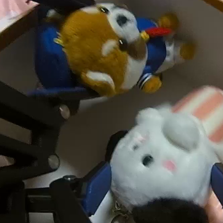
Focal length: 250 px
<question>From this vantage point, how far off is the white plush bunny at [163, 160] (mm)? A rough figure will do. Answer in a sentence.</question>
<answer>The camera is separated from the white plush bunny at [163, 160] by 126 mm.</answer>
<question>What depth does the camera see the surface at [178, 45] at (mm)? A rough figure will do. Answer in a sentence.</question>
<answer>Looking through the camera, the surface at [178, 45] is about 207 mm away.</answer>
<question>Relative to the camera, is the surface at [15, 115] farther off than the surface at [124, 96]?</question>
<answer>nope</answer>
